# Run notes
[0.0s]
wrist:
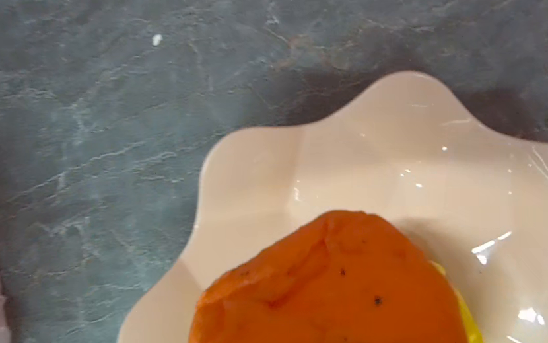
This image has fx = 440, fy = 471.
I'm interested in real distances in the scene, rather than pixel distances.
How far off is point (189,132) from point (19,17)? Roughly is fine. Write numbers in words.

Fifteen centimetres.

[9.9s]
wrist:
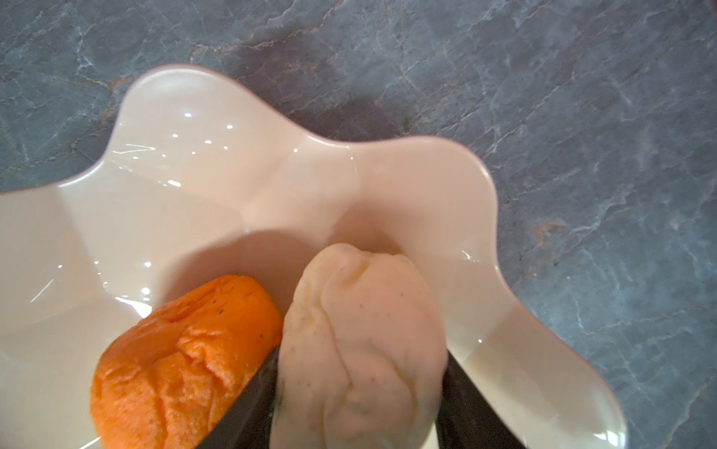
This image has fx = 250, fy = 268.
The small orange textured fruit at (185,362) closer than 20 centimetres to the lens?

Yes.

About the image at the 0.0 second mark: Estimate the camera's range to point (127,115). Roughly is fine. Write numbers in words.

Thirty-one centimetres.

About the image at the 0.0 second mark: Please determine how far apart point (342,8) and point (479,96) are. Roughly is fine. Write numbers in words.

Ten centimetres.

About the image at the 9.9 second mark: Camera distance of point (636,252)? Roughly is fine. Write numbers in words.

Fifteen centimetres.

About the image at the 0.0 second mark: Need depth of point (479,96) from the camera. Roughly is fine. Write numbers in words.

Twenty-six centimetres.

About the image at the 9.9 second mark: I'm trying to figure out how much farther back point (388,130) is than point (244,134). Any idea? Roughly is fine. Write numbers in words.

Six centimetres.

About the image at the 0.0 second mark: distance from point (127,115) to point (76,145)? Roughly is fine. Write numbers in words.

Four centimetres.

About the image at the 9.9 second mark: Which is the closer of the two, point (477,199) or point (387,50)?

Point (477,199).

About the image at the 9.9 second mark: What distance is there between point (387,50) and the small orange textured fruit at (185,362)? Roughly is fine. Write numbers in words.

Seventeen centimetres.

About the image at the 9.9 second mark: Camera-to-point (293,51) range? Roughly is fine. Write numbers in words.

Fifteen centimetres.

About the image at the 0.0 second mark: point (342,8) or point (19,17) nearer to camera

Point (342,8).

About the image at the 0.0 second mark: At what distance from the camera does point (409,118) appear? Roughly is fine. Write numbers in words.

Twenty-one centimetres.

